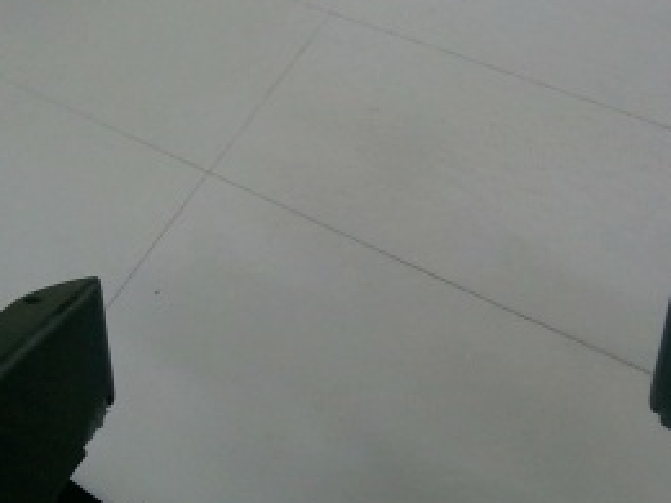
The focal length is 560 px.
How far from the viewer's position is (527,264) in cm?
18.7

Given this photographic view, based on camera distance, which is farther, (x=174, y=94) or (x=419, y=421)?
(x=174, y=94)

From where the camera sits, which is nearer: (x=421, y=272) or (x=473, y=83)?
(x=421, y=272)

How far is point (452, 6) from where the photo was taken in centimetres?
24.2

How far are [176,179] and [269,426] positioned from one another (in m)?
0.099

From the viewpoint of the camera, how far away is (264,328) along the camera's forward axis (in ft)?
0.597

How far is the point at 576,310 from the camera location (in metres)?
0.179

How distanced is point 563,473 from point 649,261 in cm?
7.6

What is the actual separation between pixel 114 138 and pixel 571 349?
18.3cm

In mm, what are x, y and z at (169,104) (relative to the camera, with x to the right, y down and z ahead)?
(-67, -59, 227)

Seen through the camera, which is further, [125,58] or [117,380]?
[125,58]

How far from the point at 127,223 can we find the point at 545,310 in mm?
147

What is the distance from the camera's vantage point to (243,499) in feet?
0.522

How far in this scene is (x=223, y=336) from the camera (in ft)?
0.596

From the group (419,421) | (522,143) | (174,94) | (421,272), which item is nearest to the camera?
(419,421)

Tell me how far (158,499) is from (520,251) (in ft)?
0.452

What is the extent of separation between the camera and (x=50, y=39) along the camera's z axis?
0.813 ft

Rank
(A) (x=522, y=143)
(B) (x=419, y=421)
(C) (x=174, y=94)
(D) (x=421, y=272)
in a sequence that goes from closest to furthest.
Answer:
(B) (x=419, y=421) < (D) (x=421, y=272) < (A) (x=522, y=143) < (C) (x=174, y=94)

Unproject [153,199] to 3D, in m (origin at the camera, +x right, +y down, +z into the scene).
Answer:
(-0.067, -0.019, 0.207)

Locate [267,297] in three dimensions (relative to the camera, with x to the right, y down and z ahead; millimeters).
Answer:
(-23, 16, 187)

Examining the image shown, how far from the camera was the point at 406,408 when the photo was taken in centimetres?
16.8

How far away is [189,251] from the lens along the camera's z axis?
7.73 inches

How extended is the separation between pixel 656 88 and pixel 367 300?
0.459 feet
